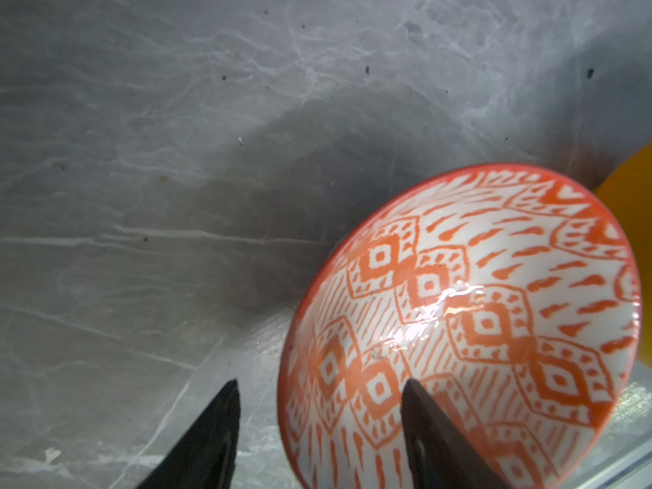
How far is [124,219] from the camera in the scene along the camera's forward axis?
10.8 centimetres

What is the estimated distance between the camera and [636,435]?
19.0 centimetres

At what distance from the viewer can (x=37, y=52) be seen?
0.092m

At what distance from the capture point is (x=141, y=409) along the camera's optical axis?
12.4 cm

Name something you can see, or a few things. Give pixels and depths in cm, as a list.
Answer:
- orange bowl (470, 305): 12.7 cm

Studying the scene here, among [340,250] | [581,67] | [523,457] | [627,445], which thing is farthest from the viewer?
[627,445]

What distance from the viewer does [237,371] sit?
0.129m

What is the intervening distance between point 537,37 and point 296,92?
11.2cm

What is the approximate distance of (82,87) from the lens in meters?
0.096

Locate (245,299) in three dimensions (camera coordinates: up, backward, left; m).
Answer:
(-0.023, -0.123, 0.036)

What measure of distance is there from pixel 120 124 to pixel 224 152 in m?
0.038

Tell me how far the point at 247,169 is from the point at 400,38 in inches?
3.18

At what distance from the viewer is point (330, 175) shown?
0.118 meters

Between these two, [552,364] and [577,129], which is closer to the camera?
[552,364]

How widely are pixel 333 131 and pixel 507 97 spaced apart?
0.083 m

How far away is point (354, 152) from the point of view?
0.387 ft

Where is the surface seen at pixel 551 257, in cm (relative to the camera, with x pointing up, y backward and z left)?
(-0.4, -9.9, -8.1)

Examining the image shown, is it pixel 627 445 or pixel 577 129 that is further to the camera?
pixel 627 445
